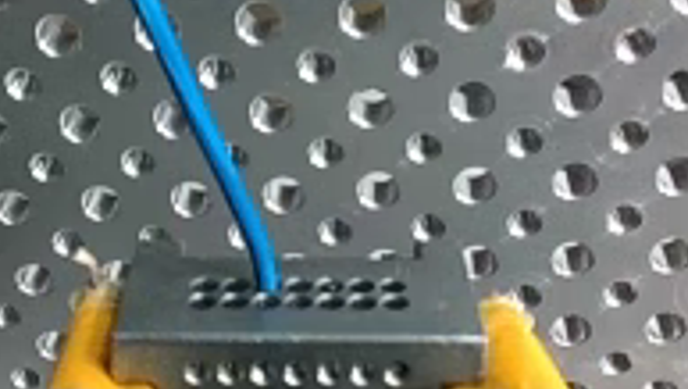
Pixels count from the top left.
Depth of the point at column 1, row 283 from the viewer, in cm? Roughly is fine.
Approximately 24 cm
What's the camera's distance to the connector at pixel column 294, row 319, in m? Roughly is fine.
Approximately 0.12 m
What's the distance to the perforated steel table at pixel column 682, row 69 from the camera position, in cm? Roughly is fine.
Approximately 21 cm
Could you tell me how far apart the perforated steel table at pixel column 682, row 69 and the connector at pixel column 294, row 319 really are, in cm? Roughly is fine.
Approximately 12 cm
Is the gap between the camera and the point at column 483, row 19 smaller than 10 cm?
No
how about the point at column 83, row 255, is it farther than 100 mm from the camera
Yes
